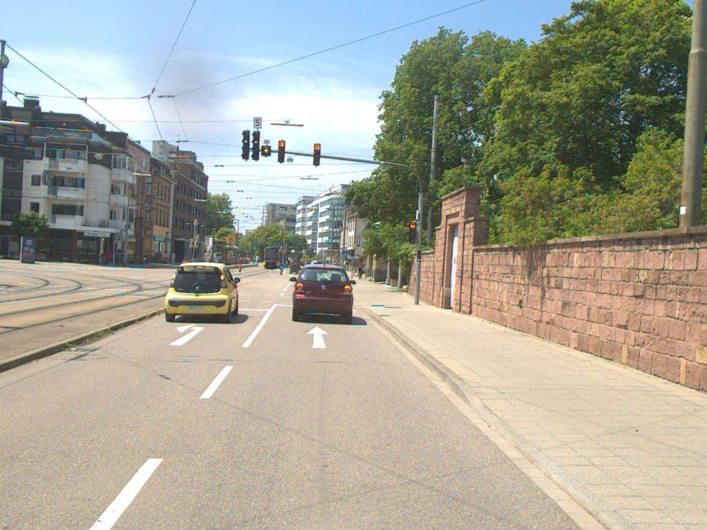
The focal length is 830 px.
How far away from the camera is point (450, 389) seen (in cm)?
1038

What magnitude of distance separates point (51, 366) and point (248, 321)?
358 inches

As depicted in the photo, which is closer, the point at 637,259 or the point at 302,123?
the point at 637,259

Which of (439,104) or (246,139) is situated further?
(439,104)

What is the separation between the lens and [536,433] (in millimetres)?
7669

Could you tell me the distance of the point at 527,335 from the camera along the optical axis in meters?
17.4

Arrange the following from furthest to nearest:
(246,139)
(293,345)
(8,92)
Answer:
(246,139)
(8,92)
(293,345)

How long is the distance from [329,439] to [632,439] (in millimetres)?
2686

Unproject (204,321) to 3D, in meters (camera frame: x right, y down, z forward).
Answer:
(-3.71, 1.34, 20.65)

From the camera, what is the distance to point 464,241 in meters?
26.4

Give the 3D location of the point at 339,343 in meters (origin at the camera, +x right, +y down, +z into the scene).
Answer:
(-0.28, 1.46, 16.17)

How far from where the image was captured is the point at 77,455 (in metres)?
6.52

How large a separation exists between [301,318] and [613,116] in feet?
60.8

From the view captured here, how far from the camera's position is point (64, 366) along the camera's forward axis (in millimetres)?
11904

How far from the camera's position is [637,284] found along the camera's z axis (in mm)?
12459

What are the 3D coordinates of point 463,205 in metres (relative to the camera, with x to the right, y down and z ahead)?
(3.54, -1.84, 26.83)

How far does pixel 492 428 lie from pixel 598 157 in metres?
25.1

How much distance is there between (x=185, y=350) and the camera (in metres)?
14.2

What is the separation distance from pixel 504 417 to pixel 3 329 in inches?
435

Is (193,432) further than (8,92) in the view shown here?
No

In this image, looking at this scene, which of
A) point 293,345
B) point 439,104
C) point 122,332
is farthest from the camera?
point 439,104

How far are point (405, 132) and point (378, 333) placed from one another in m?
27.7

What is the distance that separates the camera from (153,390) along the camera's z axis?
32.4ft
